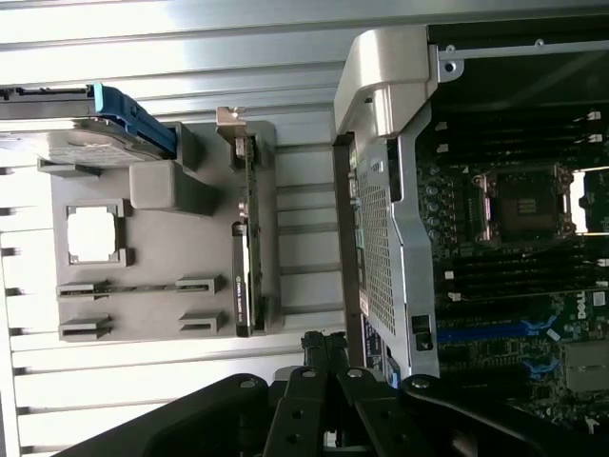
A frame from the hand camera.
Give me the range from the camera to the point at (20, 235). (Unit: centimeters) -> Around 37.0 cm.
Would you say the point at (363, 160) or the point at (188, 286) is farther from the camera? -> The point at (188, 286) is deeper.
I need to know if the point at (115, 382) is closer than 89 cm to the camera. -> Yes
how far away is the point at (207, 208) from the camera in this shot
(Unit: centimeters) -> Looks like 34.4 cm.
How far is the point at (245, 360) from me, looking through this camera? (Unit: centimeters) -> The point at (245, 360) sits about 37.4 cm away.
